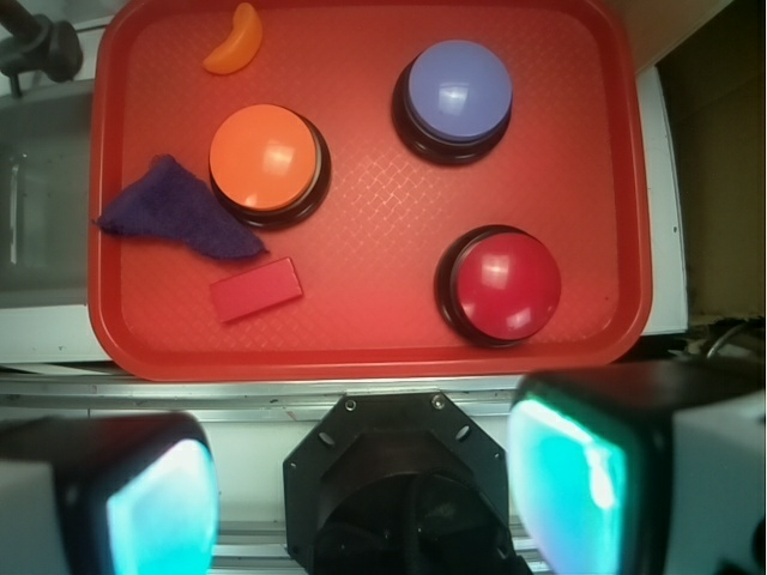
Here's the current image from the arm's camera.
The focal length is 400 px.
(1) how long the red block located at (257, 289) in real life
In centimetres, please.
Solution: about 6.2 cm
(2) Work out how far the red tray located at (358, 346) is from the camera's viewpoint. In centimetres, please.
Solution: about 29.0 cm
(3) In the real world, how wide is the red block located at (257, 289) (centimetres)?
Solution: about 3.0 cm
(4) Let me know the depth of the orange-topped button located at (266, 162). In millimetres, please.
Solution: about 257 mm
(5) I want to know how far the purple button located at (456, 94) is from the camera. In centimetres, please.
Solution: about 26.4 cm
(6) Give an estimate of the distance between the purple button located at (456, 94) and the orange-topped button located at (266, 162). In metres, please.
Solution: about 0.136 m
